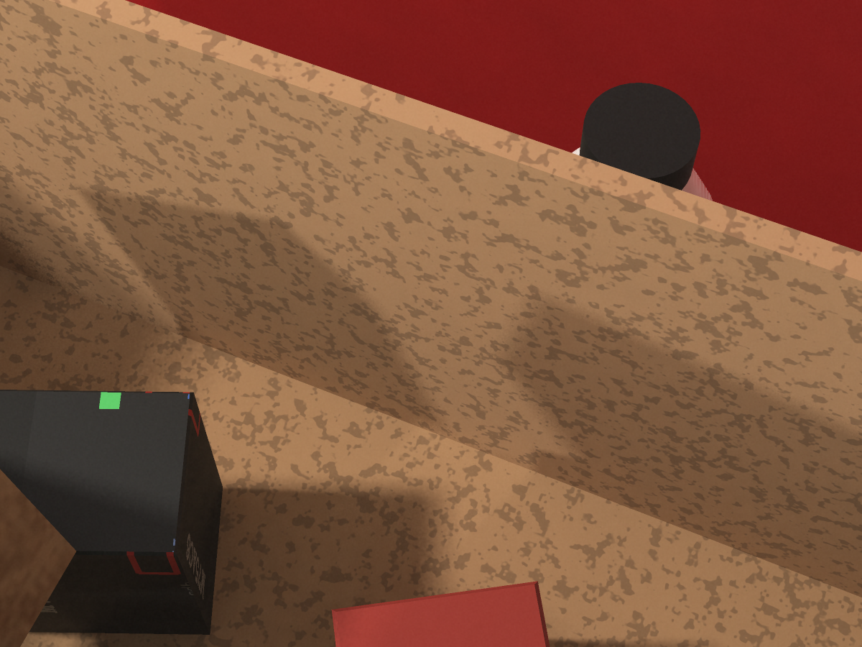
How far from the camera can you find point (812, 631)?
1.565ft

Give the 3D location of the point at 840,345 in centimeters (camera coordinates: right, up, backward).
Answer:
(9.7, -0.5, -36.8)

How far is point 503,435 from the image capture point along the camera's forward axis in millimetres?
489

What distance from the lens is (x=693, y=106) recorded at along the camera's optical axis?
0.804 metres

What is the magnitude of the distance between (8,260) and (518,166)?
240 millimetres

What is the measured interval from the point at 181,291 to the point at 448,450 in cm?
10.0

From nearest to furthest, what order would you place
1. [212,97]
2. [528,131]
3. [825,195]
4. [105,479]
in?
[212,97], [105,479], [825,195], [528,131]

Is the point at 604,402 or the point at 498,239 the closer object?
the point at 498,239

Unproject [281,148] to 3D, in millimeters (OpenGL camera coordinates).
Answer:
(-38, 45, -397)

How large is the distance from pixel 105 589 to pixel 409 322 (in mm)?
115

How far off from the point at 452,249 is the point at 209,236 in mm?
87

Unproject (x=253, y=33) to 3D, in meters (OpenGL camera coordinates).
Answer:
(-0.106, 0.173, -0.927)

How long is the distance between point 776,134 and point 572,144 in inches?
5.04

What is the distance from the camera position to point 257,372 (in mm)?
520

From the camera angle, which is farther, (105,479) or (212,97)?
(105,479)

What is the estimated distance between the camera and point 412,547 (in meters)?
0.490

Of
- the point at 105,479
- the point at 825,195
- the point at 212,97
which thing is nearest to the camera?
the point at 212,97

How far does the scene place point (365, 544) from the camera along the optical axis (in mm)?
491

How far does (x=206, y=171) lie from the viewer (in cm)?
42.3

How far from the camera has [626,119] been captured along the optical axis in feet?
1.314

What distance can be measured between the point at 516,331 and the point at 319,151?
0.257 ft

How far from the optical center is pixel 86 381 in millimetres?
519

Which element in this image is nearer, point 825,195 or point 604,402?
point 604,402
